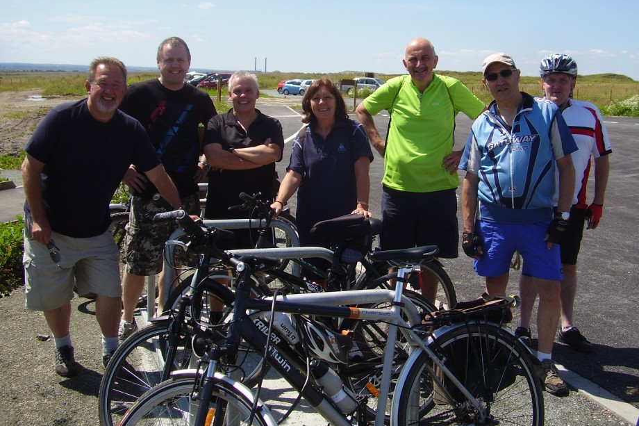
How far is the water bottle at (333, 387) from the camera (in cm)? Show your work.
Edge pixels: (311, 360), (354, 411)
True span ≈ 31.6 cm
Span in the image = sqrt((354 - 311)^2 + (411 - 360)^2) = 67 px
Focal length ≈ 600 px
Distance = focal length * true span / span in the image = 600 * 31.6 / 67 = 283.0 cm
